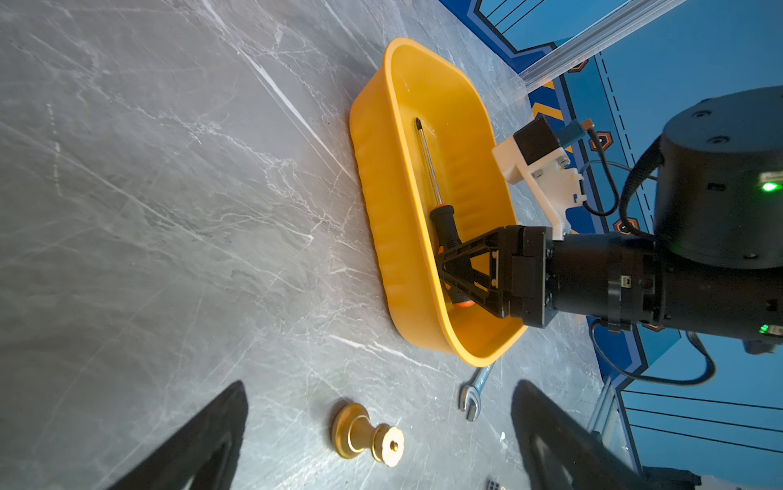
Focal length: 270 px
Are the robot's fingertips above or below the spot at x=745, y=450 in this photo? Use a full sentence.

In the photo, the robot's fingertips are above the spot at x=745, y=450.

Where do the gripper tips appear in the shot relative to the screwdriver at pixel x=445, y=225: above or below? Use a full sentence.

In the shot, the gripper tips are below the screwdriver at pixel x=445, y=225.

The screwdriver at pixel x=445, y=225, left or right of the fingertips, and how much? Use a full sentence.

The lateral offset of the screwdriver at pixel x=445, y=225 from the gripper fingertips is 67 millimetres to the right.

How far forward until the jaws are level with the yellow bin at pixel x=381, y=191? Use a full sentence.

Projected onto the approach axis, the distance from the fingertips to the yellow bin at pixel x=381, y=191 comes to 145 millimetres.

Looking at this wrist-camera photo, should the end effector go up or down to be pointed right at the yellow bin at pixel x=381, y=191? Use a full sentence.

For the jaws to point directly at the yellow bin at pixel x=381, y=191, the camera frame direction is up.

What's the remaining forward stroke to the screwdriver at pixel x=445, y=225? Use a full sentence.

Along where the gripper points, the separation between its tips and the screwdriver at pixel x=445, y=225 is 203 millimetres.

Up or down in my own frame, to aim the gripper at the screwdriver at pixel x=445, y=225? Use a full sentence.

In gripper coordinates, the vertical direction toward the screwdriver at pixel x=445, y=225 is down.

